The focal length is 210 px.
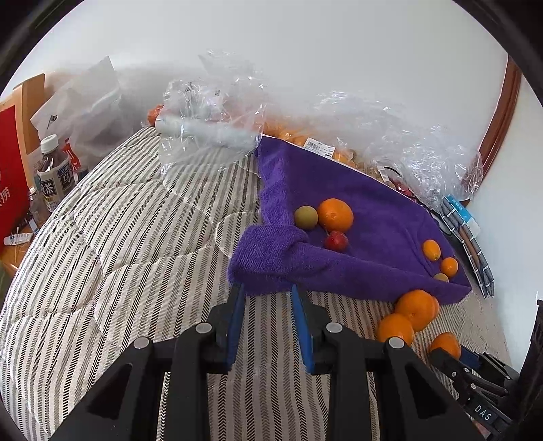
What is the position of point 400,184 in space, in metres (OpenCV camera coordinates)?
(0.317, -0.121, 0.417)

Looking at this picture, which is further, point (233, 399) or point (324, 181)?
point (324, 181)

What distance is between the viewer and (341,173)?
0.996 ft

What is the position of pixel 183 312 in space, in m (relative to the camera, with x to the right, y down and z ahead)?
(-0.054, 0.050, 0.119)

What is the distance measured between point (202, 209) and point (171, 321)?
0.369 ft

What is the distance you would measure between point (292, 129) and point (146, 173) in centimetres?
28.5

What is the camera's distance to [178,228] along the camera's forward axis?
6.54 inches

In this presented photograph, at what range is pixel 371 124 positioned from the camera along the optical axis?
38.1 cm

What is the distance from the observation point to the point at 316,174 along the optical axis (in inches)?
11.28

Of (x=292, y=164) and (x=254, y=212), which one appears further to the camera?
(x=292, y=164)

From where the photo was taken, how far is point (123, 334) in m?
0.093

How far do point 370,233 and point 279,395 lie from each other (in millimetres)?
220

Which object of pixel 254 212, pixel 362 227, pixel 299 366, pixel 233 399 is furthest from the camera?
pixel 362 227

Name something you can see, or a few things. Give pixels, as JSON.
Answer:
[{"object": "bottle", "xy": [54, 172]}]

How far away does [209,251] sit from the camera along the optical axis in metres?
0.161

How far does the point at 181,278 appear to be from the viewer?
5.33 inches

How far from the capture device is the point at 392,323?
135 millimetres

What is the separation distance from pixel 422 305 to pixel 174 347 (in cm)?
19.2
